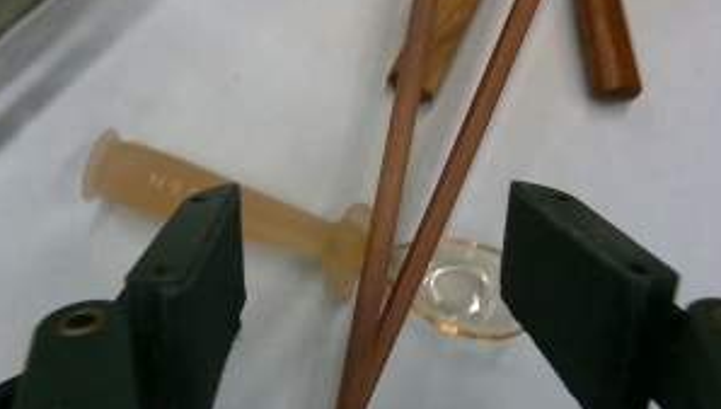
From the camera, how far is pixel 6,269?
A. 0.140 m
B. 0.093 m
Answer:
A.
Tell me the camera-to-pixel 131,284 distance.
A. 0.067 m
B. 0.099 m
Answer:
A.
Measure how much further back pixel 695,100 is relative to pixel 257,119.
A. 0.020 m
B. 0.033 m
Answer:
B.
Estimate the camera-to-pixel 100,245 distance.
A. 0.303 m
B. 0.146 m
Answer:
B.
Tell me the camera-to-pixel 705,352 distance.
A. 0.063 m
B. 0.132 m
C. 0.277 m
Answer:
A.
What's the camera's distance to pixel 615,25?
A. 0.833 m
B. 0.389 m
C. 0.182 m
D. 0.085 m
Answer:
C.
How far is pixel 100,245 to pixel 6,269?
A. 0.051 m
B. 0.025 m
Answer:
B.
